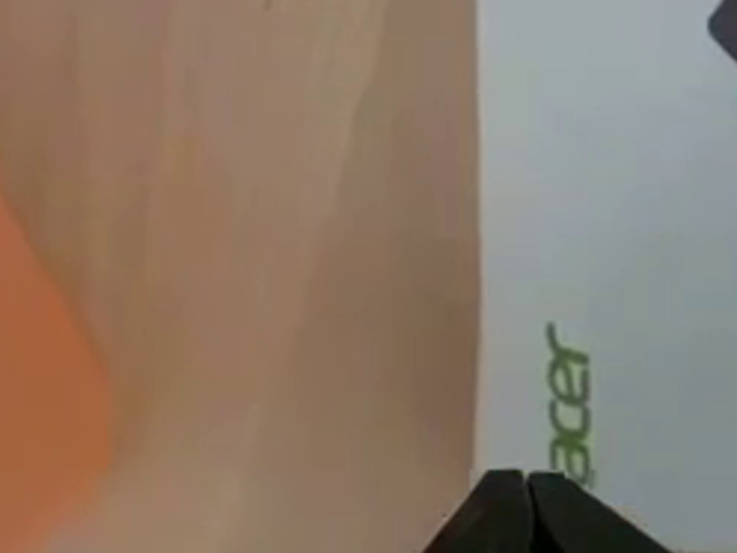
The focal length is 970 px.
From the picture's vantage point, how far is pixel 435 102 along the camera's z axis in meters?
0.13

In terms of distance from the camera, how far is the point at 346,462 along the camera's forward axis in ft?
0.46

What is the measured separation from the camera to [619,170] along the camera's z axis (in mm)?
111

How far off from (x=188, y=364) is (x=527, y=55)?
2.69 inches

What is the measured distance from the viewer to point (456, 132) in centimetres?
13.3

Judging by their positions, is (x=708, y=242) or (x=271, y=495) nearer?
(x=708, y=242)

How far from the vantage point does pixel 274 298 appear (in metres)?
0.14

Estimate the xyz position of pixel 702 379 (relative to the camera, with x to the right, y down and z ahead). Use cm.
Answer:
(3.9, 1.2, 10.9)

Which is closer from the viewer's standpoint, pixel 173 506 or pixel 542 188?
pixel 542 188

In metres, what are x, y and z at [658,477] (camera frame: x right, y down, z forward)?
(0.034, 0.024, 0.111)

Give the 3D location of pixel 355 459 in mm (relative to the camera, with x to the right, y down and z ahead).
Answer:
(-2, 27, 139)

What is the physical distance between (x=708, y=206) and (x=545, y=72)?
0.079ft

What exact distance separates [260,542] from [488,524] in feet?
0.22

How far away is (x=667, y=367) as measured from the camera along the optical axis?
11.0 centimetres

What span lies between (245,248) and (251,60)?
2.7 cm

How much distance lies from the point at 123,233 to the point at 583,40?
0.244ft

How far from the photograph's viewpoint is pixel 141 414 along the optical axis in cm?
14.8

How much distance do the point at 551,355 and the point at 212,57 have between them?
66mm

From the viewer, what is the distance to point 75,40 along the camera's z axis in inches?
5.83

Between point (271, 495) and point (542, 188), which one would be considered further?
point (271, 495)

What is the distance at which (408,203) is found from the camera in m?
0.14
